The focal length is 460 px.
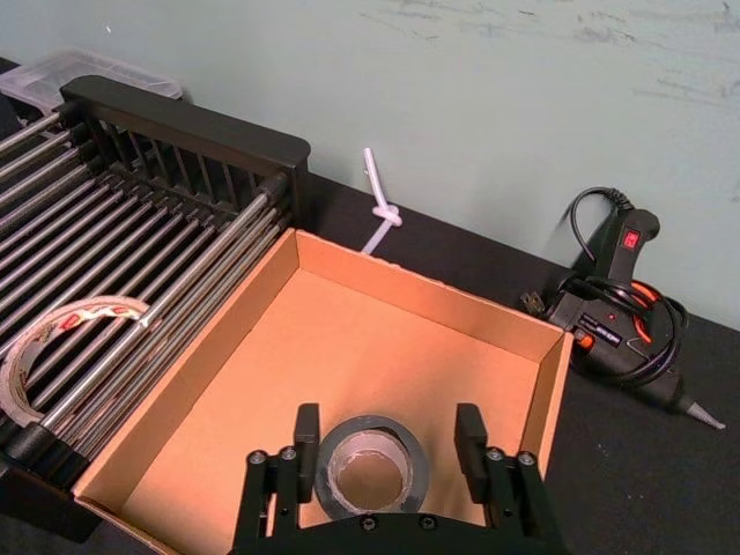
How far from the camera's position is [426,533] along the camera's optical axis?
0.381 feet

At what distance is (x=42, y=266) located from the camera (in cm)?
33.6

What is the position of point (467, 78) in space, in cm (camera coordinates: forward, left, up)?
(30.3, -6.3, 13.8)

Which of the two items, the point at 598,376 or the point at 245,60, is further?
the point at 245,60

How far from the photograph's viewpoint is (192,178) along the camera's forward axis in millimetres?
363

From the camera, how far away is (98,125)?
368mm

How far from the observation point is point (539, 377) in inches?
11.52

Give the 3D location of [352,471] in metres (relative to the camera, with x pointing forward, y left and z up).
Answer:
(0.256, 0.012, -0.105)

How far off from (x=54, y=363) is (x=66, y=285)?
0.229 feet

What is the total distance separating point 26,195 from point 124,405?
0.787ft

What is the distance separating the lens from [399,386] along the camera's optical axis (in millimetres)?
290

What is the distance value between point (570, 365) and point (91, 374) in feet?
0.90

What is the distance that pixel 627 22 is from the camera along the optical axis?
9.56 inches

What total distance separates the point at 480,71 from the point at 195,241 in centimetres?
23.7

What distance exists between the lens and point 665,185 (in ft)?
0.96

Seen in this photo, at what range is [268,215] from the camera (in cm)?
29.6

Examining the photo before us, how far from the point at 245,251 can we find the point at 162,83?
0.25 m

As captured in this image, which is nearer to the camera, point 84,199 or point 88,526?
point 88,526

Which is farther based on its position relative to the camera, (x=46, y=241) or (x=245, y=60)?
(x=245, y=60)

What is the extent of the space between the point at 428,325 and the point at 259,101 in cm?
25.4

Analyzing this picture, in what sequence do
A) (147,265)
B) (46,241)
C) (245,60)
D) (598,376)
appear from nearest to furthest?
(598,376) < (147,265) < (46,241) < (245,60)

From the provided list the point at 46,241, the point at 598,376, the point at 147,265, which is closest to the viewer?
the point at 598,376

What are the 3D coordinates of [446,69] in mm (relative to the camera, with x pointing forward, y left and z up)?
(306, -50, 145)
